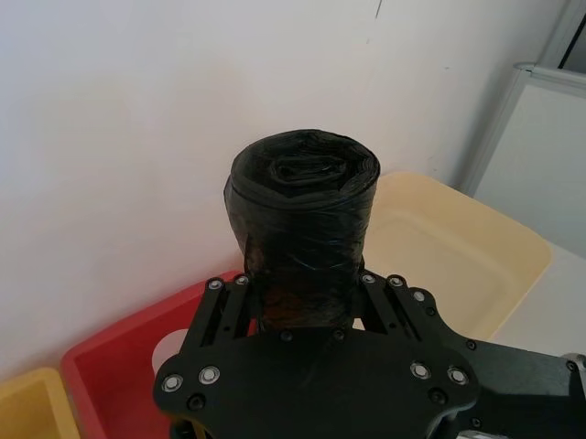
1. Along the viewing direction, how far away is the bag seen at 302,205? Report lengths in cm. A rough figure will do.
approx. 11 centimeters
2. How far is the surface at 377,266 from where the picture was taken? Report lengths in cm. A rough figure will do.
approx. 56 centimeters
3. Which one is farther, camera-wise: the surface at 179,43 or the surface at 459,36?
the surface at 459,36
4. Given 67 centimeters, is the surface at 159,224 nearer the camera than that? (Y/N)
Y
